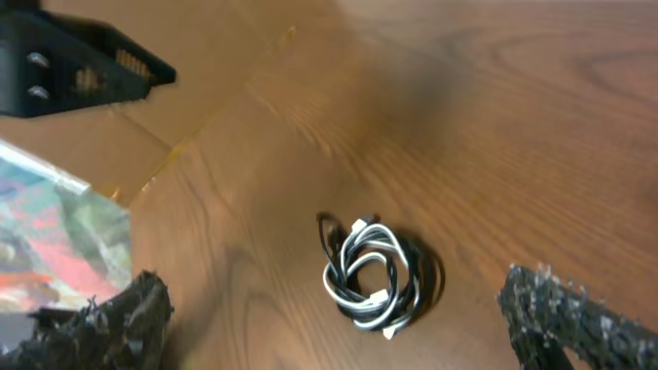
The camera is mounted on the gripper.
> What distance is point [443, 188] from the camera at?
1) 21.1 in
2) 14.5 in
2
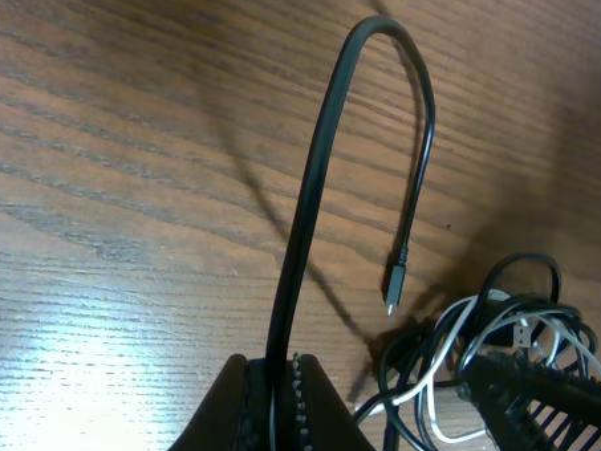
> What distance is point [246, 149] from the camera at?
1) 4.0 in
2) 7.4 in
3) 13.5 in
2
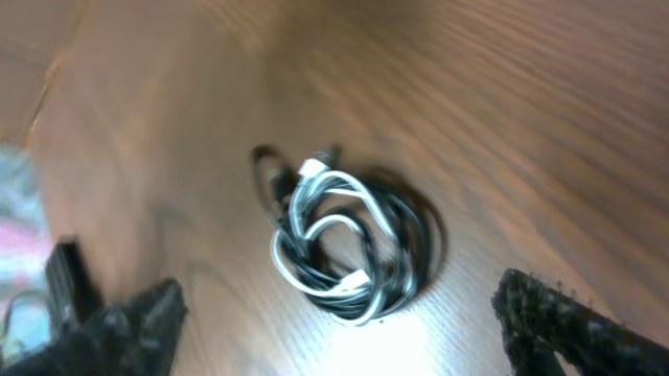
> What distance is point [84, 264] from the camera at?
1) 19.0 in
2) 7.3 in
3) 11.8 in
1
